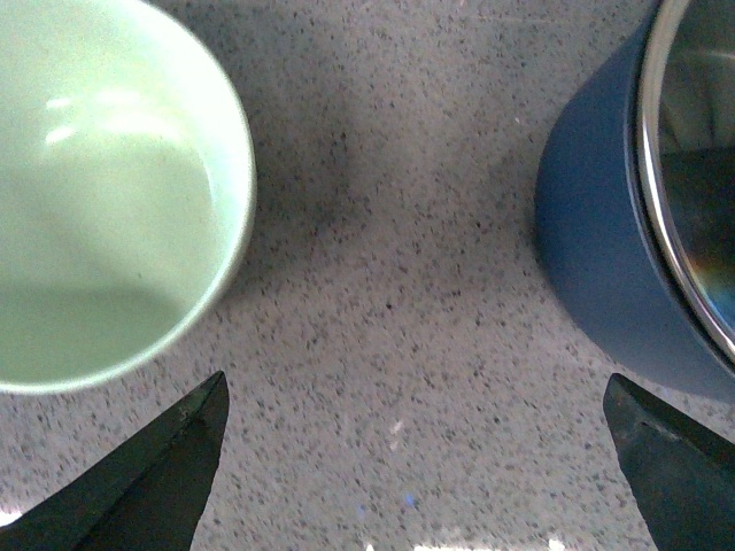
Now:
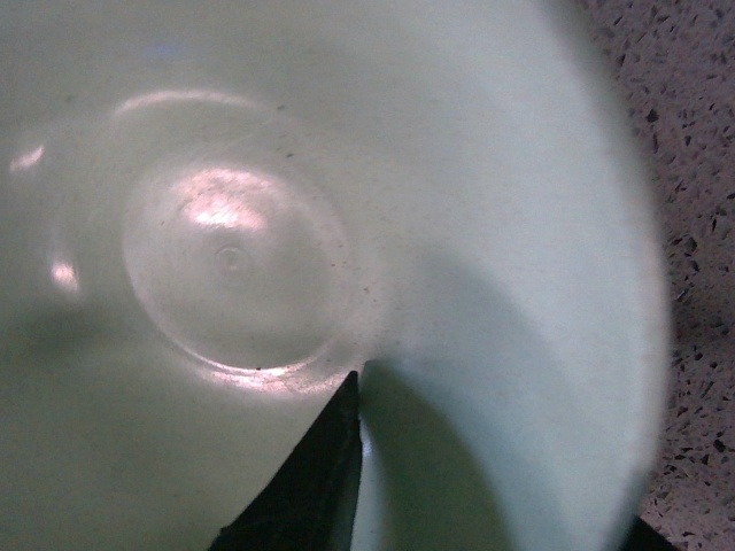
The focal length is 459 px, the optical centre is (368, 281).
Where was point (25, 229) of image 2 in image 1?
out of view
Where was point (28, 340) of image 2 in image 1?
out of view
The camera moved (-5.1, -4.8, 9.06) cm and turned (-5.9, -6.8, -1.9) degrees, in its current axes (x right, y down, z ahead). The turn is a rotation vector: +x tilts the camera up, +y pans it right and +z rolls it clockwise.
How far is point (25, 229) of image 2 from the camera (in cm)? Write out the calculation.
In image 1: out of view, so can't triangulate
Estimated depth: about 10.8 cm
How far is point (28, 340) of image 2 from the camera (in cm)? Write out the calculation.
In image 1: out of view, so can't triangulate
Estimated depth: about 11.2 cm
